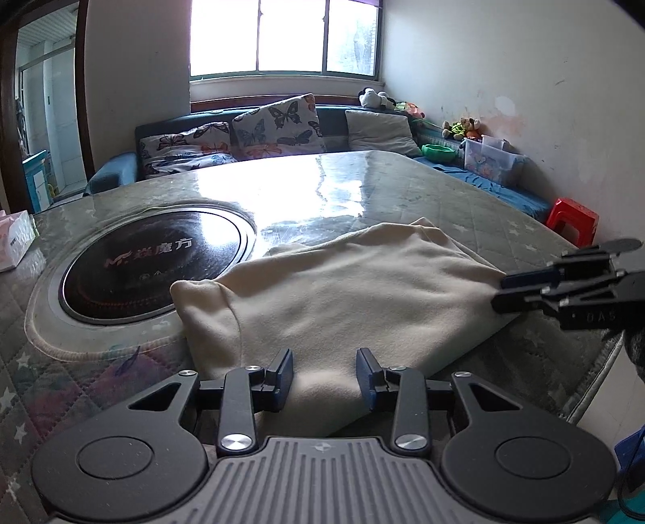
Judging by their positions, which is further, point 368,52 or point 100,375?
point 368,52

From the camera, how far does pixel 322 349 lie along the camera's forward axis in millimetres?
171

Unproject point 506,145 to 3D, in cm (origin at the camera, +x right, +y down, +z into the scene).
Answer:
(127.0, -96.6, 163.2)

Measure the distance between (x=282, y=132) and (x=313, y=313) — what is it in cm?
197.0

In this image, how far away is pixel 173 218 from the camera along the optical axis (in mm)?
373

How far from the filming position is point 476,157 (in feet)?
5.913

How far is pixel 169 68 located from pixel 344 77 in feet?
6.097

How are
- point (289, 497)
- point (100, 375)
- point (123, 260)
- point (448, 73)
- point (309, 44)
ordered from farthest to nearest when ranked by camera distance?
point (309, 44) → point (448, 73) → point (123, 260) → point (100, 375) → point (289, 497)

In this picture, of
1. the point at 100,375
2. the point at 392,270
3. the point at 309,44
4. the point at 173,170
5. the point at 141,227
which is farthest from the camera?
the point at 309,44

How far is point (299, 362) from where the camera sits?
0.535 feet

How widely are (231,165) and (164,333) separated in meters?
0.485

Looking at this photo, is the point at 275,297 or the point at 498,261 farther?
the point at 498,261

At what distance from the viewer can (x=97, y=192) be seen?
1.016 meters

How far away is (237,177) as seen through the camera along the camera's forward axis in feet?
1.687

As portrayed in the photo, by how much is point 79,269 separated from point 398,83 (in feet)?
10.700

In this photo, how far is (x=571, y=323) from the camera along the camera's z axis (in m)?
0.143

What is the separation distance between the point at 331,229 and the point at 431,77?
2.774 m

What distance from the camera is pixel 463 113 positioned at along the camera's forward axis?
6.629 feet

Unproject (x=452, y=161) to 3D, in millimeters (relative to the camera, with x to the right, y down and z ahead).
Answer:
(993, -951, 2018)

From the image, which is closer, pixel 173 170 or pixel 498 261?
pixel 498 261

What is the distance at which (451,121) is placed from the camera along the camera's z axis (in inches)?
85.48

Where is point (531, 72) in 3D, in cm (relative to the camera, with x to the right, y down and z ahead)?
(146.1, -149.0, 130.6)

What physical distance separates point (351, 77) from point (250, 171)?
2.907m
